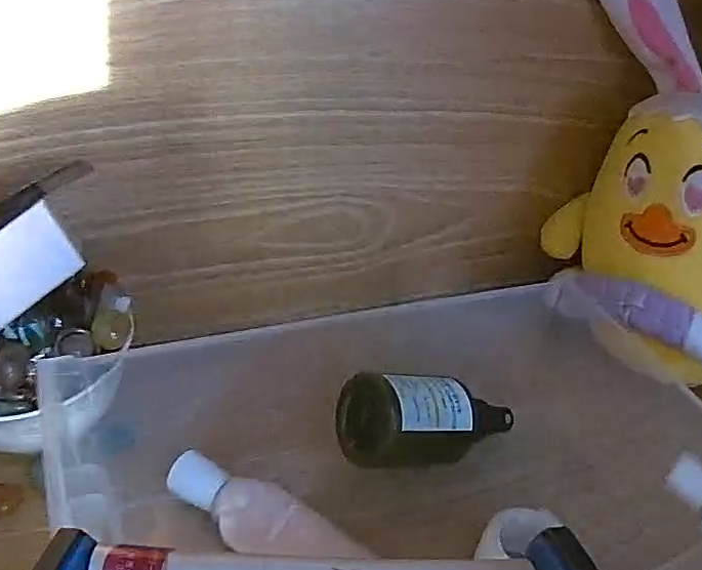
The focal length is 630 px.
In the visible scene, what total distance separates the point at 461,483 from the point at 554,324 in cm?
9.9

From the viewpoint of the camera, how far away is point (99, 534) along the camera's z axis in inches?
8.69

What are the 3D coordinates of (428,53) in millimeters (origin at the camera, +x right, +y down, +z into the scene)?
(44, -130, 335)

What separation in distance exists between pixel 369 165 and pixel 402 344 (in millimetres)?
121

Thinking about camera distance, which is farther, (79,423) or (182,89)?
(182,89)

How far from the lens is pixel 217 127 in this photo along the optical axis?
31.2 centimetres

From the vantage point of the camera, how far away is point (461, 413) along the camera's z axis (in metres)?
0.272

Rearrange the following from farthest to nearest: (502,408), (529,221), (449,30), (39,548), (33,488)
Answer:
(529,221), (449,30), (502,408), (33,488), (39,548)

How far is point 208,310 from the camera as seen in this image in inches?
14.17

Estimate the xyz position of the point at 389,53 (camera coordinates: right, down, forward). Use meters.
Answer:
(0.022, -0.126, 0.327)

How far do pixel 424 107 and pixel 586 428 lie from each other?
0.650 feet

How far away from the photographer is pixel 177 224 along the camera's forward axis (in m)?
0.328

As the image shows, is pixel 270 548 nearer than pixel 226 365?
Yes

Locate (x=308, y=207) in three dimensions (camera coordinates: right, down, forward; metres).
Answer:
(-0.023, -0.044, 0.356)

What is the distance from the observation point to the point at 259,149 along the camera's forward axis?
1.072ft

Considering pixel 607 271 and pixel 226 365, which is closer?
pixel 226 365

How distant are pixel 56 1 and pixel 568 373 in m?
0.313

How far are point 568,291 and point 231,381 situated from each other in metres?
0.175

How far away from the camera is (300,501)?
0.867 feet

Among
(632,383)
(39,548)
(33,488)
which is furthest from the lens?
(632,383)

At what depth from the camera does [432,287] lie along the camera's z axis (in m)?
0.423

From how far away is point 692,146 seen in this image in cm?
31.5

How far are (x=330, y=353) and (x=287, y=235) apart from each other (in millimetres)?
111
